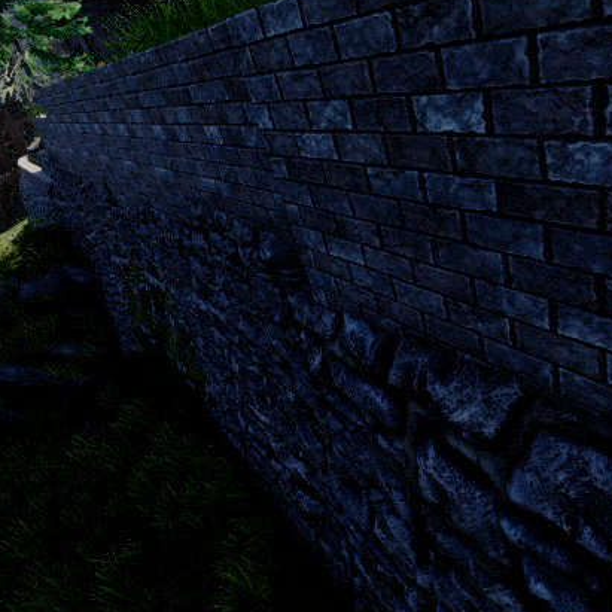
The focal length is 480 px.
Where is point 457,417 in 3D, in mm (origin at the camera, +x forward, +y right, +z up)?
(2844, 900, -642)

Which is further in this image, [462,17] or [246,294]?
[246,294]

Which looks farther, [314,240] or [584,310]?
[314,240]

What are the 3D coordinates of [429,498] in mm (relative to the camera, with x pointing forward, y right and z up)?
(3377, 852, -1282)

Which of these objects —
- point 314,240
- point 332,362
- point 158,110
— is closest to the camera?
point 314,240

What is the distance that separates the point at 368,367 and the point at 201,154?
275 cm

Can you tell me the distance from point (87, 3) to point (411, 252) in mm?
23624

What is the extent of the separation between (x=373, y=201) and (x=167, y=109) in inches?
124

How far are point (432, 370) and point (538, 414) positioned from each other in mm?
732

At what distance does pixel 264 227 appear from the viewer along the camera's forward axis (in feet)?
14.5

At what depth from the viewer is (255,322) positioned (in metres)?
5.35

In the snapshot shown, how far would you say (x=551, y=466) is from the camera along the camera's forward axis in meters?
2.38

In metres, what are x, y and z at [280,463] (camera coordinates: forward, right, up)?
(6.14, -0.28, -1.87)

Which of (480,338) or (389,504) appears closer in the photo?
(480,338)

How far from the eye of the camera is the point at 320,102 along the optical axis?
261 cm

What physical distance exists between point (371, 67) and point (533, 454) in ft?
6.91

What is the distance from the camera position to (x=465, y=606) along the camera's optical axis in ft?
11.8

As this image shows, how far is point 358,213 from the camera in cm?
291

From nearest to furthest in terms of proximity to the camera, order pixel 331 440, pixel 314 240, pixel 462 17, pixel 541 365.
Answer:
pixel 462 17, pixel 541 365, pixel 314 240, pixel 331 440

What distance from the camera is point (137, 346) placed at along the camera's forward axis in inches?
447

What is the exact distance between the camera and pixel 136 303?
35.0 feet

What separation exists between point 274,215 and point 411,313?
1.67 meters

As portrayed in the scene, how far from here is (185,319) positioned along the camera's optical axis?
26.0 feet
